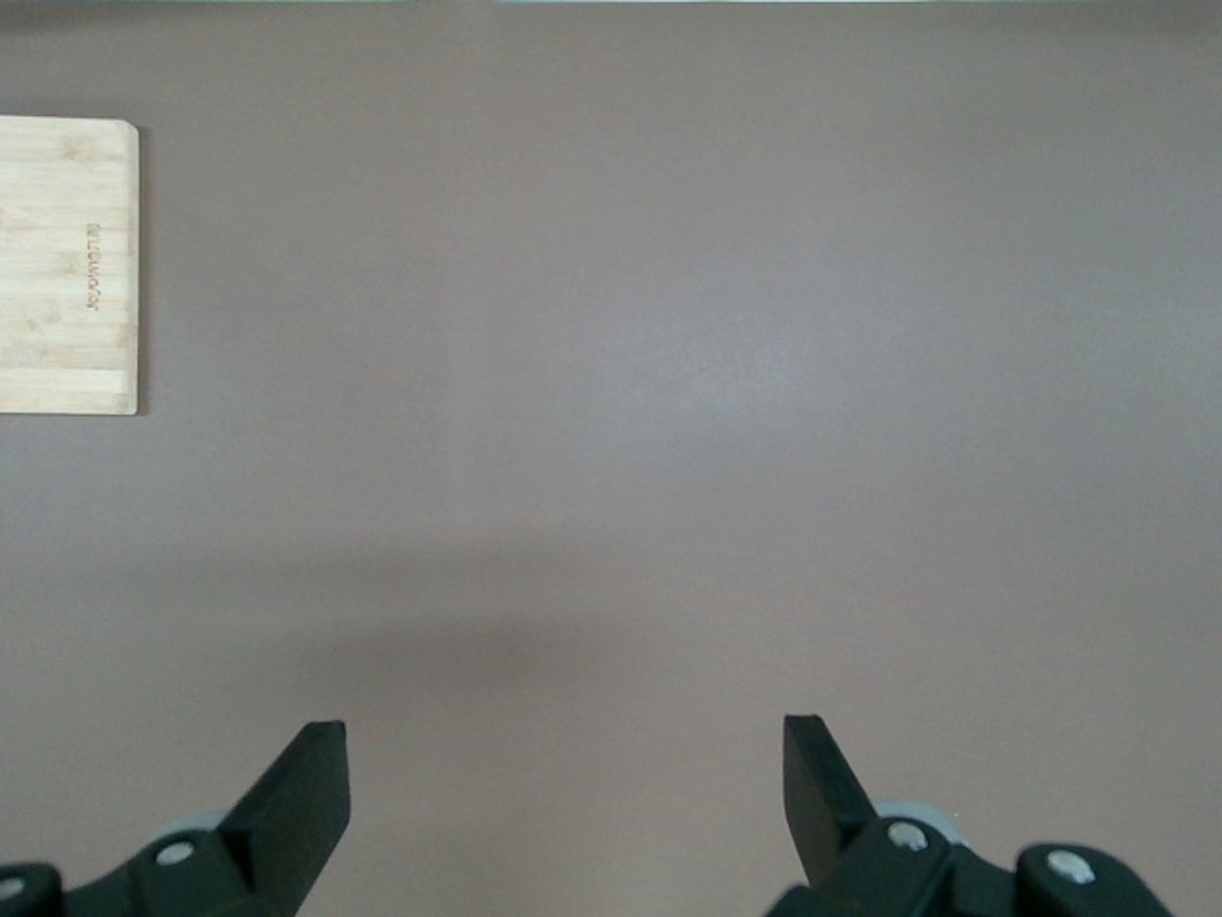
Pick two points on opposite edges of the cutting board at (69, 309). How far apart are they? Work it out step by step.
True size ≈ 23.7 cm
Edges: (69, 119), (69, 413)
Apparent size = 413 - 119 = 294 px
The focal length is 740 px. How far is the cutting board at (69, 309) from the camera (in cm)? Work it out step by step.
Distance from the camera = focal length * true size / apparent size = 740 * 23.7 / 294 = 59.7 cm
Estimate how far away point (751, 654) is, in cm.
63.2
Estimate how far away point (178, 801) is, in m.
0.627
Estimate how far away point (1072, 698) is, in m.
0.638
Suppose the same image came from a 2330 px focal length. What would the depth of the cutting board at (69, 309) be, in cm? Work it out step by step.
Distance from the camera = focal length * true size / apparent size = 2330 * 23.7 / 294 = 187.8 cm
